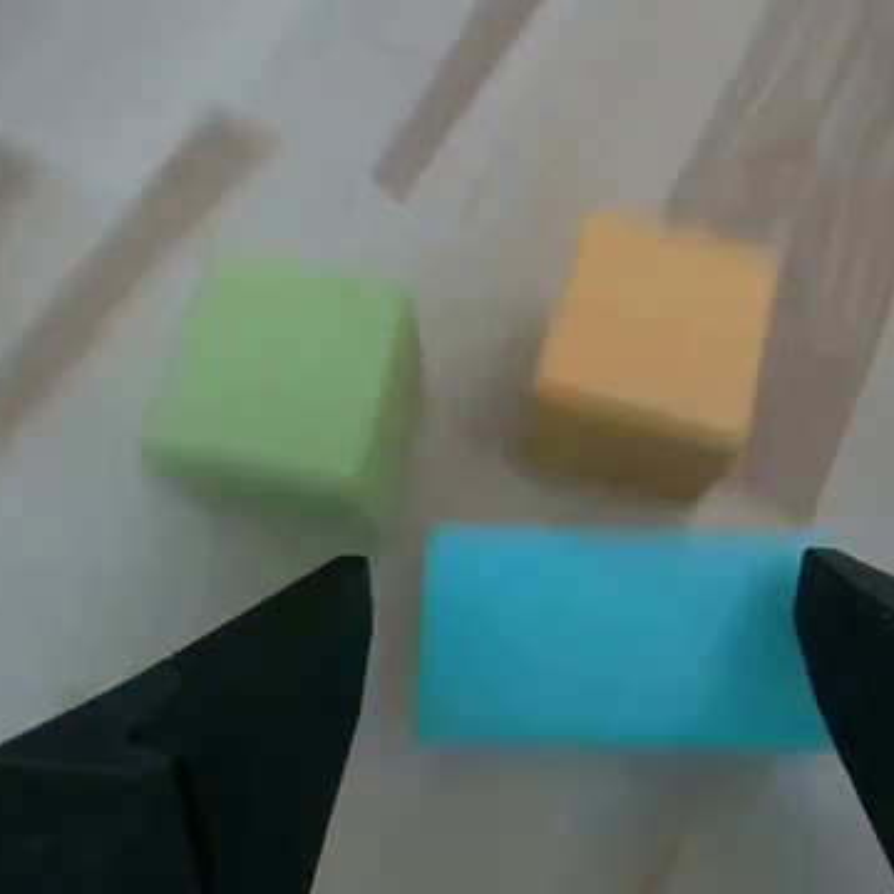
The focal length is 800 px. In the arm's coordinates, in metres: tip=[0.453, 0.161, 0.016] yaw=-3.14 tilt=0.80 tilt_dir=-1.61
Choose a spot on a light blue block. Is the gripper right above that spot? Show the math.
Light blue block: at (612, 639)
Going straight down, the gripper lands at: (588, 591)
Offset right in the image ≈ 0.003 m
Offset up in the image ≈ -0.007 m
Image right, in the arm's axes = (cos(yaw), sin(yaw)) = (cos(-3.14), sin(-3.14)) = (-1.000, -0.002)
Image up, in the arm's axes = (-sin(yaw), cos(yaw)) = (0.002, -1.000)
Move = offset right · image right + offset up · image up = 0.003 · (-1.000, -0.002) + (-0.007) · (0.002, -1.000) = (-0.003, 0.007) m
Goal = tip + move = (0.453, 0.161) + (-0.003, 0.007) = (0.450, 0.168) m
Length of the move = √((-0.003)² + 0.007²) = 0.008 m
Lined up (within 0.02 m)? 0.008 < 0.02, so yes
